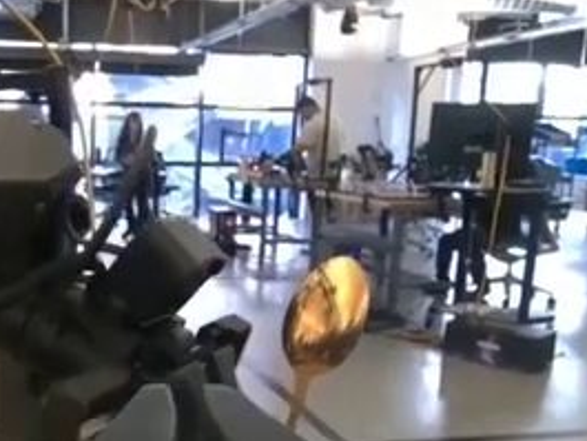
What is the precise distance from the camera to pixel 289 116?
6.071m

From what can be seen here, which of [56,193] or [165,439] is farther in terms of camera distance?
[56,193]

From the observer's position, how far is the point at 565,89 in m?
6.396

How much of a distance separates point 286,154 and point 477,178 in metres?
1.770

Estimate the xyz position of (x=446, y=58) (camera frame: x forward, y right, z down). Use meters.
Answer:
(6.041, 1.113, -1.220)

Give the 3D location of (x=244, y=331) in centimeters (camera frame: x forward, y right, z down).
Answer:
(42.3, -2.9, 6.5)

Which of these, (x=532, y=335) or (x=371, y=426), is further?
(x=532, y=335)

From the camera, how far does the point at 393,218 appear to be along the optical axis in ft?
17.249

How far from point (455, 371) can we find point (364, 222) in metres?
1.747

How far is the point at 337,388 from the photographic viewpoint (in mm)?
3757

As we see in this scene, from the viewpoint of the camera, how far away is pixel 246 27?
5.915m

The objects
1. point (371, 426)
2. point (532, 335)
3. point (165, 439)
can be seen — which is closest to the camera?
point (165, 439)

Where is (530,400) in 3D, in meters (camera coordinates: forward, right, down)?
(3.776, 1.127, 0.887)

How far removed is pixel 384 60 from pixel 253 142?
1214mm

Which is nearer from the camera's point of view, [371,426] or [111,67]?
[371,426]

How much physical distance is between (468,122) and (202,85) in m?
2.180

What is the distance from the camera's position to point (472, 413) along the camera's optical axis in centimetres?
354.3

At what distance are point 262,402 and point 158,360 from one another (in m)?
3.279

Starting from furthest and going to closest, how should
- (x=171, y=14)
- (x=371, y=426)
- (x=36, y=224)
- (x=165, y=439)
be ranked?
(x=171, y=14) → (x=371, y=426) → (x=36, y=224) → (x=165, y=439)

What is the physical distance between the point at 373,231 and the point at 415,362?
1508mm

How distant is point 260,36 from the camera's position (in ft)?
19.765

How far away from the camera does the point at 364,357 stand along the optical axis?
4.295 metres

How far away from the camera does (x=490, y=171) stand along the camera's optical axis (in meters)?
4.610
